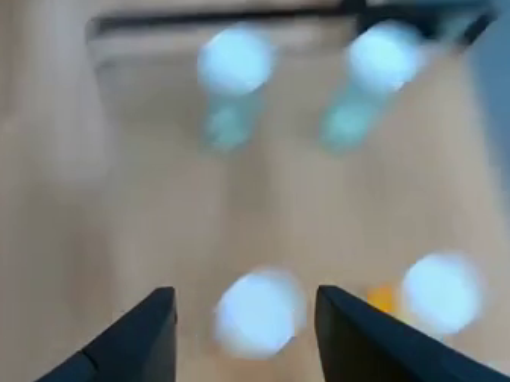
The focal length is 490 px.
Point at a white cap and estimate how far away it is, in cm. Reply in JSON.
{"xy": [236, 59], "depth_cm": 19.5}
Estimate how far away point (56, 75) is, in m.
0.428
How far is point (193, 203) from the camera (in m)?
0.239
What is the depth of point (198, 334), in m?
0.220
